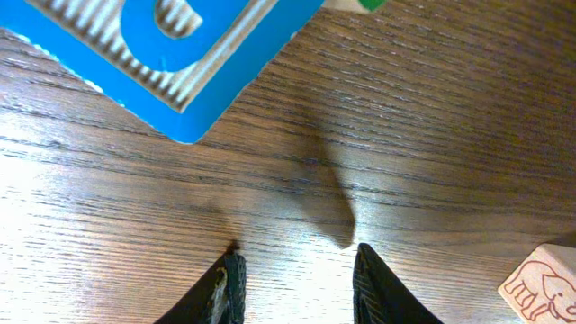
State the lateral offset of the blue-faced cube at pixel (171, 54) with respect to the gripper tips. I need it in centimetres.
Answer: 1.3 cm to the left, more or less.
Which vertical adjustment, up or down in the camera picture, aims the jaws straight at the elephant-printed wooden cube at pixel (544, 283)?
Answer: Down in the wrist-cam view.
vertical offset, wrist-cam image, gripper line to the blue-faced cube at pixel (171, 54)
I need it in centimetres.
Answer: Shift 6.8 cm up to line up.
